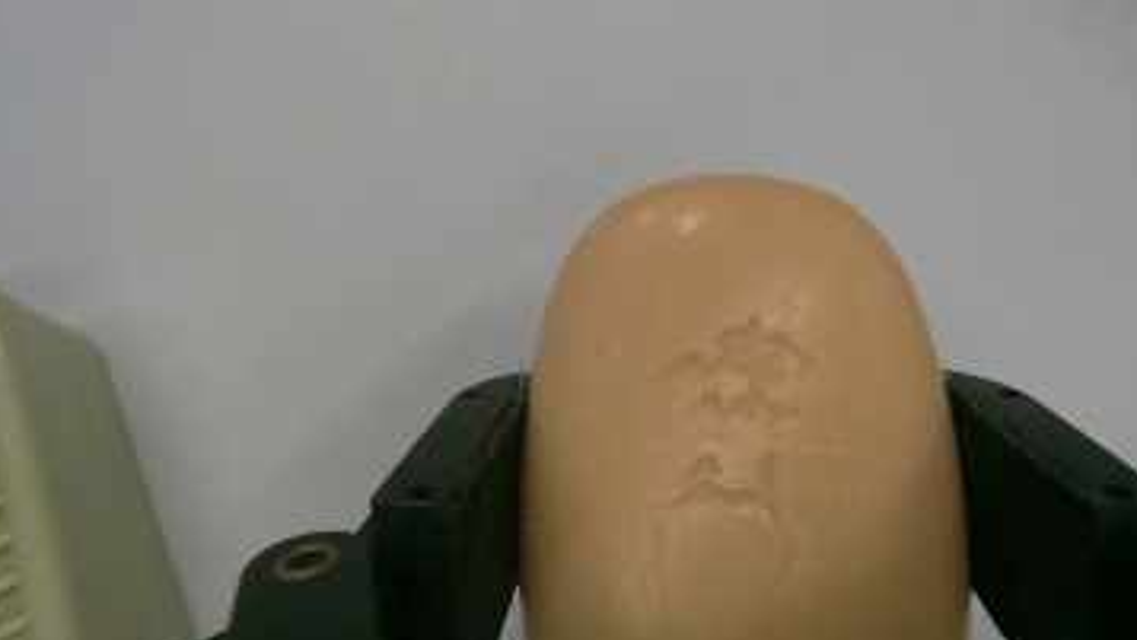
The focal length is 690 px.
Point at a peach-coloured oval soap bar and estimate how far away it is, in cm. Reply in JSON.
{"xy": [746, 558], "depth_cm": 7.2}
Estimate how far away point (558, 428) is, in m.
0.082
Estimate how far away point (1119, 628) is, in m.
0.068
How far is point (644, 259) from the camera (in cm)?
8.6
